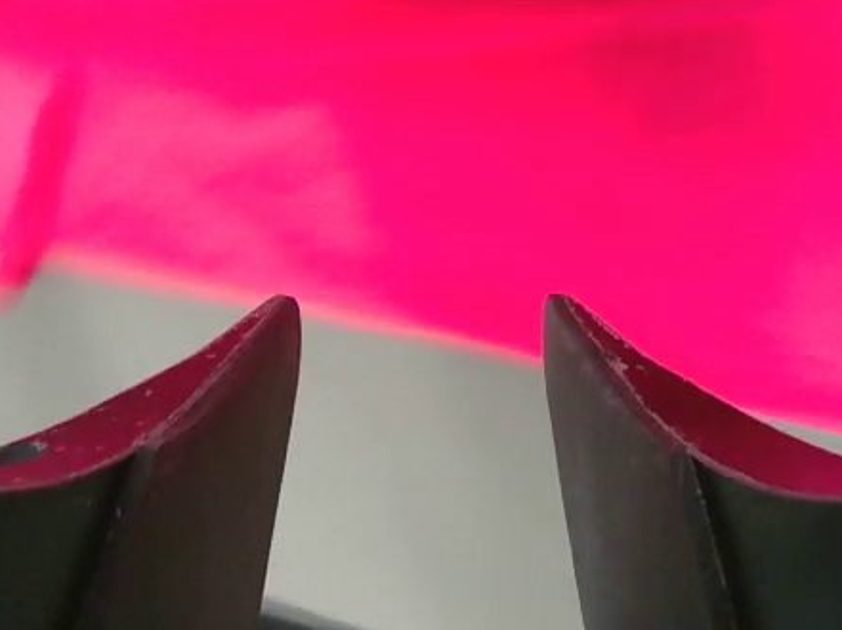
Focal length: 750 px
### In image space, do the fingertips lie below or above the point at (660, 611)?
above

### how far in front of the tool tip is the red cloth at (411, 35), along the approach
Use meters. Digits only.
0.079

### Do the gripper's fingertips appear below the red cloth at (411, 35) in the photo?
yes

